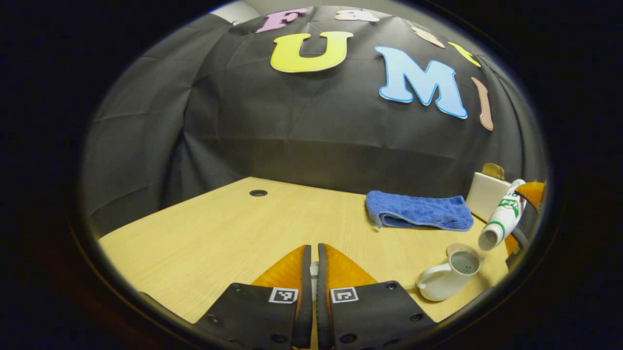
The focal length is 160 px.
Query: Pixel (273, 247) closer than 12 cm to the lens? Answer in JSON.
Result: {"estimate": false}
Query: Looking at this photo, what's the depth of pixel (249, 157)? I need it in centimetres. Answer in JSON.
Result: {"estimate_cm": 61.3}
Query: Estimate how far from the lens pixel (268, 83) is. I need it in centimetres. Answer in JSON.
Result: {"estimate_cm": 48.3}
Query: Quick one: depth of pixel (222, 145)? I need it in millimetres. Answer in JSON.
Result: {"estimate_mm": 594}
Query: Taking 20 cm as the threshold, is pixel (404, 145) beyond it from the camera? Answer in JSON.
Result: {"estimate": true}
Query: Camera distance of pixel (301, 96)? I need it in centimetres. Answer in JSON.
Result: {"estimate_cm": 49.5}
